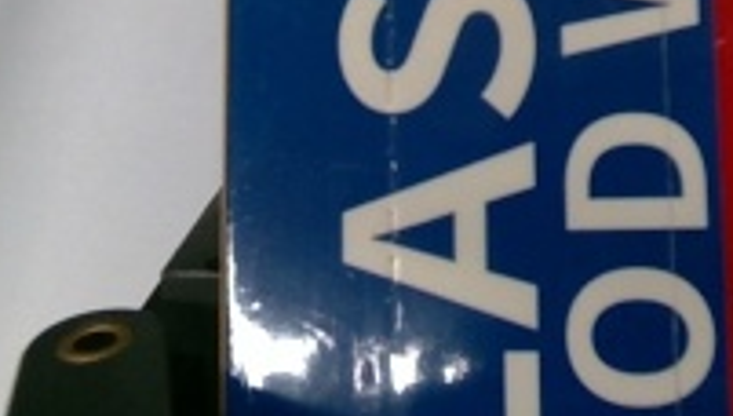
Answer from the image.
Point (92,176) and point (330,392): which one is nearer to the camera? Point (330,392).
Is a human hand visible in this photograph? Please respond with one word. No
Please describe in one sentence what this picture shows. The picture shows a close view of a glossy blue item with large white sideways lettering and a red edge, beside a dark part with a brass-coloured ring, against a pale background.
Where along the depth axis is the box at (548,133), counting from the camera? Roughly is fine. Close to 7 cm.
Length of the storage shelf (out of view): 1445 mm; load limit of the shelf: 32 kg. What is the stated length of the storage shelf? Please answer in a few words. 1445 mm
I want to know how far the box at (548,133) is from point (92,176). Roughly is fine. That's roughly 27 cm.
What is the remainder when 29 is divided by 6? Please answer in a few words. The remainder is 5.
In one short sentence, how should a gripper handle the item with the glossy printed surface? It should be gripped gently and steadily, as its glossy surface may be slippery.
